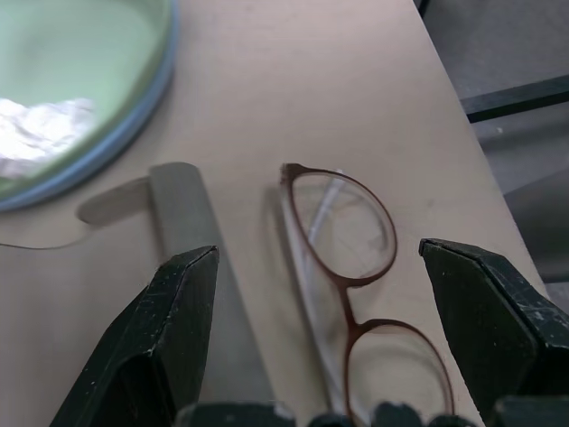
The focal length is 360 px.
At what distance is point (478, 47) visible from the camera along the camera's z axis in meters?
0.87

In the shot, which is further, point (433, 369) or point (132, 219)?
point (132, 219)

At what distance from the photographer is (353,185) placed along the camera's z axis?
16.4 cm

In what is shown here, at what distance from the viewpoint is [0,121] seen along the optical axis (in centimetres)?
18.6

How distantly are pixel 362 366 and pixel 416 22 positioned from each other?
0.582 feet

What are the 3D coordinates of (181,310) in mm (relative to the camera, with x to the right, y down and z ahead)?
(-20, 19, 70)

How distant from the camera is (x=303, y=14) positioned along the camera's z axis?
8.02 inches

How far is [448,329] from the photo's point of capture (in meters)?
0.09

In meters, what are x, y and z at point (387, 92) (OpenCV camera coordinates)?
(0.053, -0.062, 0.180)

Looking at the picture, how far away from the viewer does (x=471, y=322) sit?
78 mm

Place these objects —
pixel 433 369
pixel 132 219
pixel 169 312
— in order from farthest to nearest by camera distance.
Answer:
pixel 132 219, pixel 433 369, pixel 169 312

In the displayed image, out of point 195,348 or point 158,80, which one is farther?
point 158,80

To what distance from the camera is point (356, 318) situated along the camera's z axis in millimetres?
146

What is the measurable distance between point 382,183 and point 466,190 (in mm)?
36

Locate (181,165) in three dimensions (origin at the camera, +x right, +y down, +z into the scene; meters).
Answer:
(-0.048, -0.022, 0.166)

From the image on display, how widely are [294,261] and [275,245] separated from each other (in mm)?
11

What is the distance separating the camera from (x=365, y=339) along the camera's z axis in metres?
0.14

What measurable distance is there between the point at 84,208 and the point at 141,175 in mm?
33

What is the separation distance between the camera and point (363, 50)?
0.628 feet

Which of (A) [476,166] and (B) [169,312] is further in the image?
(A) [476,166]

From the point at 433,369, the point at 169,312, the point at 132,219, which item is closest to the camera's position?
the point at 169,312

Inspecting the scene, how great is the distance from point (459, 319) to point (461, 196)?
8.7 centimetres
